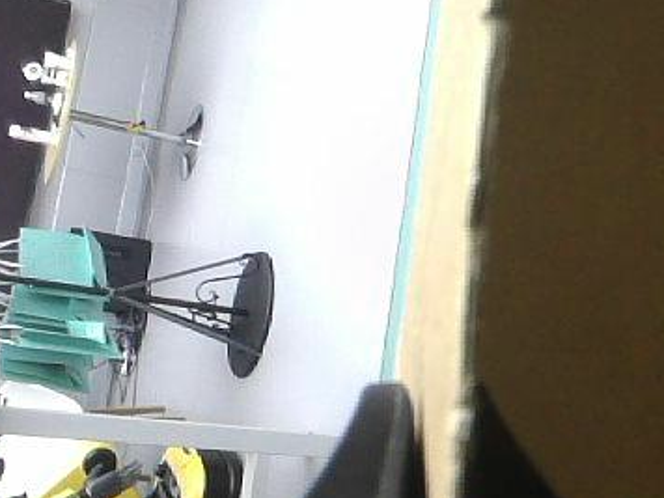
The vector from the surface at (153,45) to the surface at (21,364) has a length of 6 feet.
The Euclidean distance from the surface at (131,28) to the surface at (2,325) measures 6 feet.
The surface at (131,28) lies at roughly 14 feet from the camera.
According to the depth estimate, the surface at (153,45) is 14 feet from the camera.
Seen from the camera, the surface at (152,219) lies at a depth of 14 feet.
